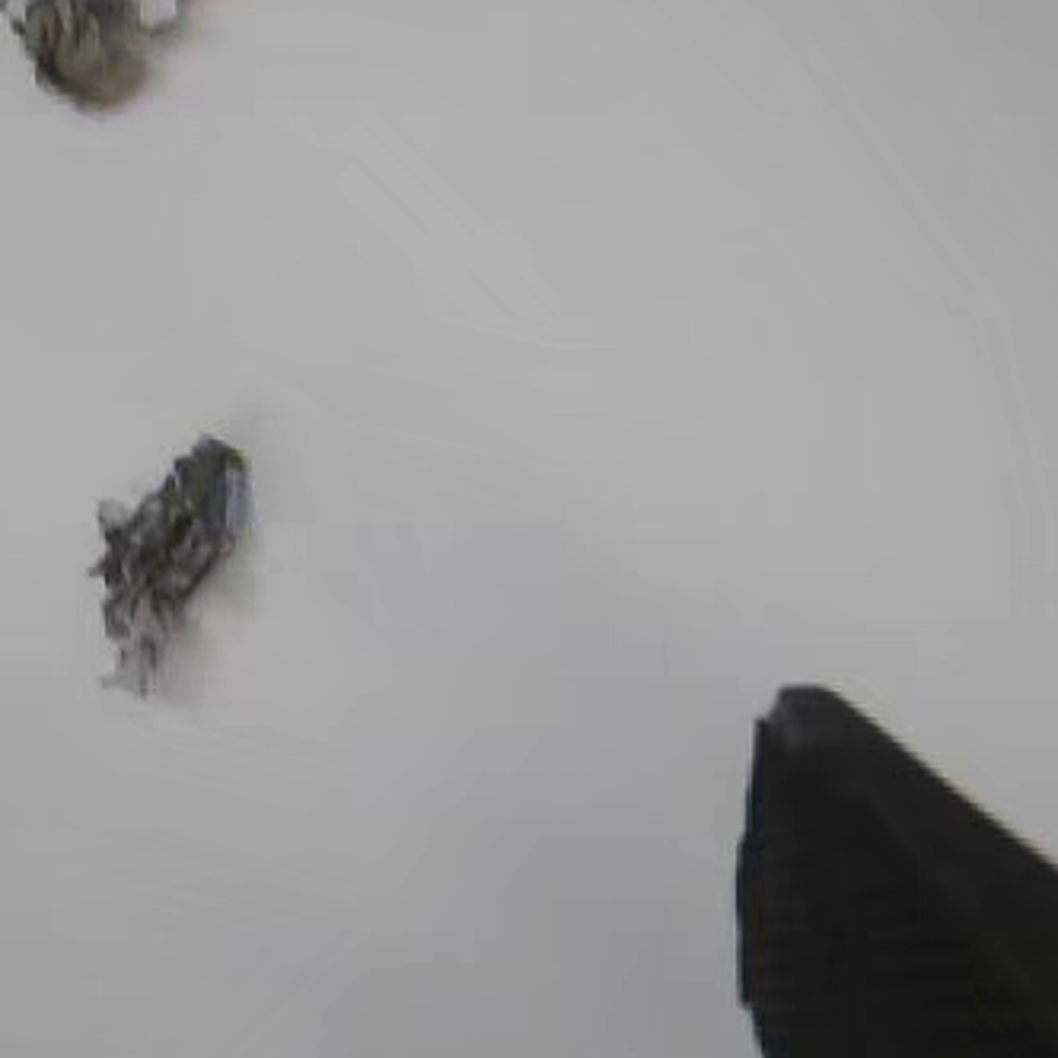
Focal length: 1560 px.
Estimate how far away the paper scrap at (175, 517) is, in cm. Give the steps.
True size: about 4.6 cm
Edges: (105, 631), (225, 439)
Size in pixels = sqrt((225 - 105)^2 + (631 - 439)^2) = 226 px
Distance = focal length * true size / size in pixels = 1560 * 4.6 / 226 = 31.8 cm
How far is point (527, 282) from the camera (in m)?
0.332
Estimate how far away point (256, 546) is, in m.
0.329
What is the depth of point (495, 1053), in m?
0.296
